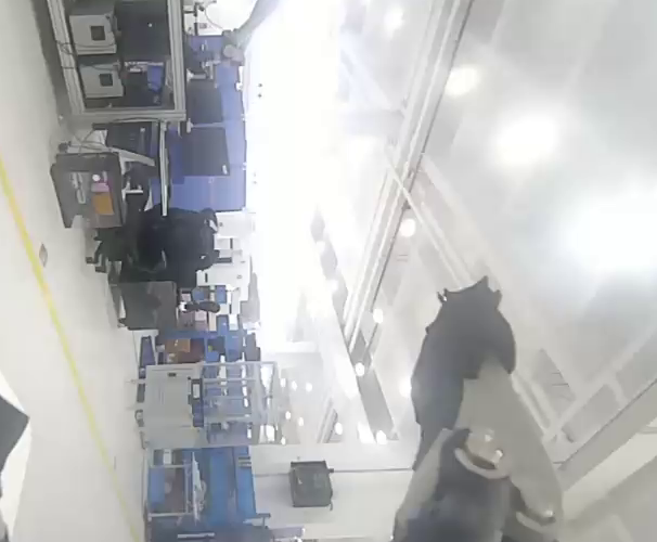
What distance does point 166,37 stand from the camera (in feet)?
11.733

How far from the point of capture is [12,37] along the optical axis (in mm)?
2293

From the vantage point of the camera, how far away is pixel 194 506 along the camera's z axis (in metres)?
5.530

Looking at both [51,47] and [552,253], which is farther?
[552,253]

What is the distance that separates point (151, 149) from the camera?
11.527ft

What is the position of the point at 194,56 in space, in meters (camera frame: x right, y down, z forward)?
(-1.141, -1.780, 3.884)

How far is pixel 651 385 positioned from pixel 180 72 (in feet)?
13.929

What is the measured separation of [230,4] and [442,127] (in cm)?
288.7

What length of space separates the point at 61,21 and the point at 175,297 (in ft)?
8.563

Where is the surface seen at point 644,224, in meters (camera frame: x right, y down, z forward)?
(2.149, -0.324, 4.185)

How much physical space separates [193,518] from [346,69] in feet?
19.835

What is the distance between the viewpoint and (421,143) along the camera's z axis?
20.224 ft

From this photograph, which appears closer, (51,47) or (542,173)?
(51,47)

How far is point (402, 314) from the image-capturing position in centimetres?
684.6

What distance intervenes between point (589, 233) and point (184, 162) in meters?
3.380

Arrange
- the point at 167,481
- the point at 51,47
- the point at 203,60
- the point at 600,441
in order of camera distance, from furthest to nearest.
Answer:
1. the point at 167,481
2. the point at 600,441
3. the point at 203,60
4. the point at 51,47

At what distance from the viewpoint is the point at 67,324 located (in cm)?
298.2

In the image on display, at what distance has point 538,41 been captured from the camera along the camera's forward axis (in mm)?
4808

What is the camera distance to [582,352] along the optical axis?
494.6 centimetres

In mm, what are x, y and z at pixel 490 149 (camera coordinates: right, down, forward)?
(1491, -1213, 5421)

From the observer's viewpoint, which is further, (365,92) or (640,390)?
(365,92)

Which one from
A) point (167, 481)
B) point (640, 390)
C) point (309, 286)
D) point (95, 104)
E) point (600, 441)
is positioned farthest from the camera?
point (309, 286)

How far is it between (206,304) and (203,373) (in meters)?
0.908
